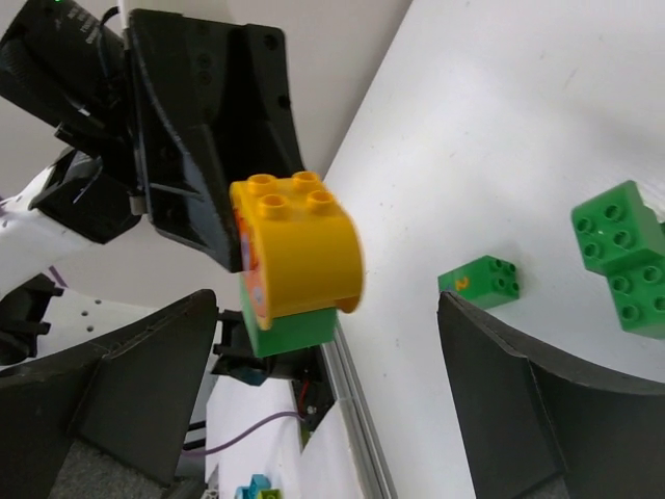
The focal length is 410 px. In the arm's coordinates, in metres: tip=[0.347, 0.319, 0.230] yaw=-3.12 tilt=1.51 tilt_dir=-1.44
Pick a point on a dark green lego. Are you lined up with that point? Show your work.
Dark green lego: pixel (636, 286)
Where the gripper would land if lowered straight down: (325, 298)
Gap right in the image ~ 0.036 m
Gap up in the image ~ 0.034 m
Image right, in the arm's axes = (cos(yaw), sin(yaw)) = (cos(-3.12), sin(-3.12)) = (-1.000, -0.022)
Image up, in the arm's axes = (-sin(yaw), cos(yaw)) = (0.022, -1.000)
Move = gap right * image right + gap up * image up = 0.036 * (-1.000, -0.022) + 0.034 * (0.022, -1.000) = (-0.035, -0.035) m
New position = tip + move = (0.347, 0.319) + (-0.035, -0.035) = (0.312, 0.284) m
Distance to move = sqrt((-0.035)**2 + (-0.035)**2) = 0.049 m
Lined up (within 0.02 m)? 0.049 >= 0.02, so no
